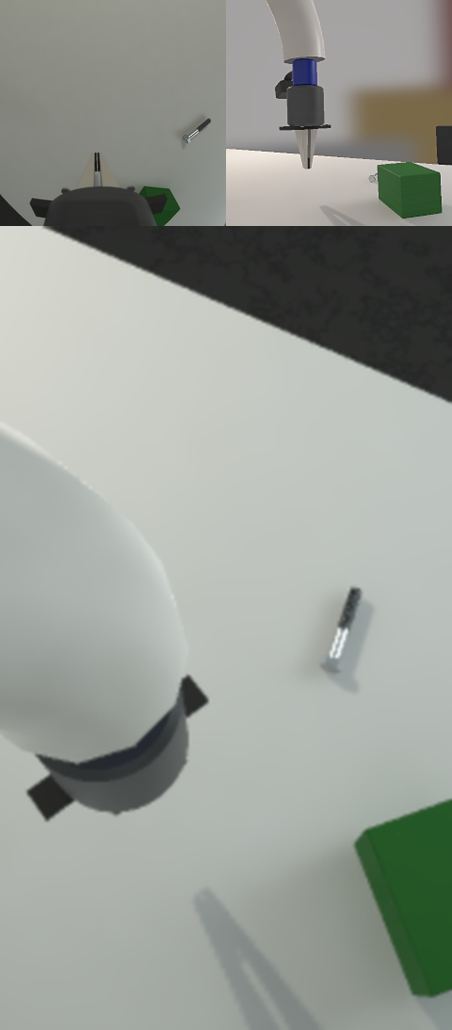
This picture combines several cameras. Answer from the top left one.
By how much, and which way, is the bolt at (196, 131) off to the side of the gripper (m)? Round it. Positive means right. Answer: +0.14
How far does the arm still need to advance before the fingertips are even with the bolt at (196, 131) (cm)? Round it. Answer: 3
